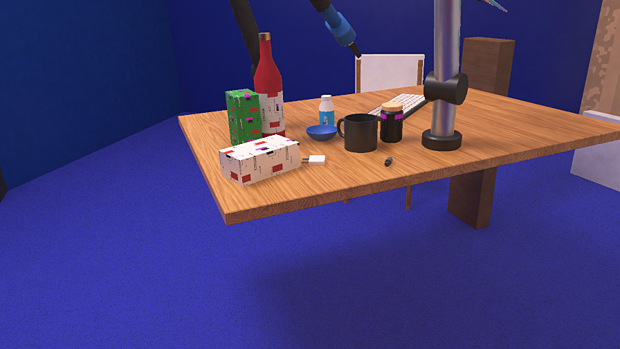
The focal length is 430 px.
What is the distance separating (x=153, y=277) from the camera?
2.016 meters

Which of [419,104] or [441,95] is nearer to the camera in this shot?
[441,95]

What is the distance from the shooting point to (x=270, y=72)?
1125mm

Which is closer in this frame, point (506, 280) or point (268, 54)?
point (268, 54)

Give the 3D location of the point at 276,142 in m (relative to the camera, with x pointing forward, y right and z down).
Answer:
(1.021, -0.080, -0.075)

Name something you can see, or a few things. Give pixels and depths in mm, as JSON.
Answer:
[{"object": "box", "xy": [243, 115], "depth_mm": 1123}, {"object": "bowl", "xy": [322, 130], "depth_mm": 1272}, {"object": "charger", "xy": [315, 160], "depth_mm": 1046}]

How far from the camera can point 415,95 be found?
1.639 metres

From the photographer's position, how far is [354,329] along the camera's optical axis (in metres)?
1.653

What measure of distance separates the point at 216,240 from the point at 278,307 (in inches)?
26.25

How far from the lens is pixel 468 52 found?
2120 mm

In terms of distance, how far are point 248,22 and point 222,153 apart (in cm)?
43.5

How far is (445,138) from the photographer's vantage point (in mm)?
1098

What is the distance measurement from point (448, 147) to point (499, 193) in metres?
1.821

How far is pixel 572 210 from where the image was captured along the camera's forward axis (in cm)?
246.5

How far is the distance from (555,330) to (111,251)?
208.2cm

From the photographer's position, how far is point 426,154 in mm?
1091

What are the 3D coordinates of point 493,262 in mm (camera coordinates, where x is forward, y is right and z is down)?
(2025, 870, 416)

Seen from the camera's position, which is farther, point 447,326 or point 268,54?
point 447,326
